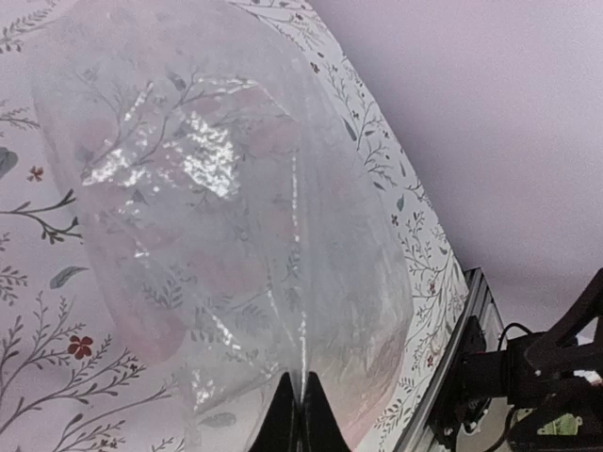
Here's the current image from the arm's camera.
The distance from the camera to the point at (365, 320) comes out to 28 cm.
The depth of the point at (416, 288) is 35 cm.
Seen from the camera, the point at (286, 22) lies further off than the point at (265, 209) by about 12 cm.
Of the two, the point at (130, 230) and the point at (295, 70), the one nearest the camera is the point at (130, 230).
